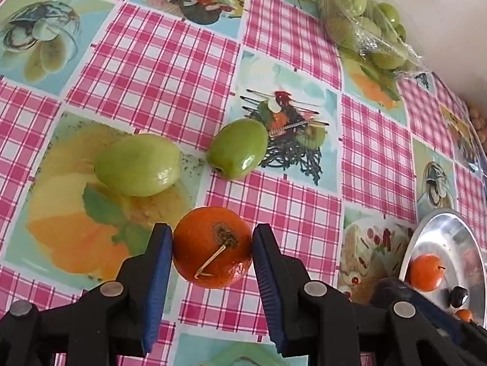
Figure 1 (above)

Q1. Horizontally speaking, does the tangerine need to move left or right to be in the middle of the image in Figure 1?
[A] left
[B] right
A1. A

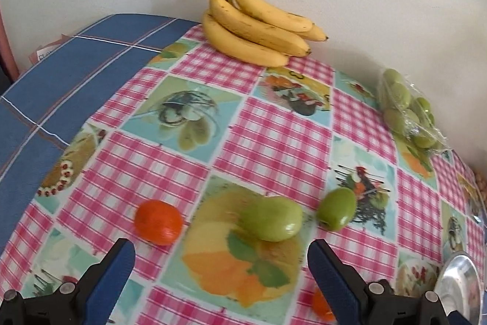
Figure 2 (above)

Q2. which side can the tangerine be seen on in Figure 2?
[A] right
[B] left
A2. B

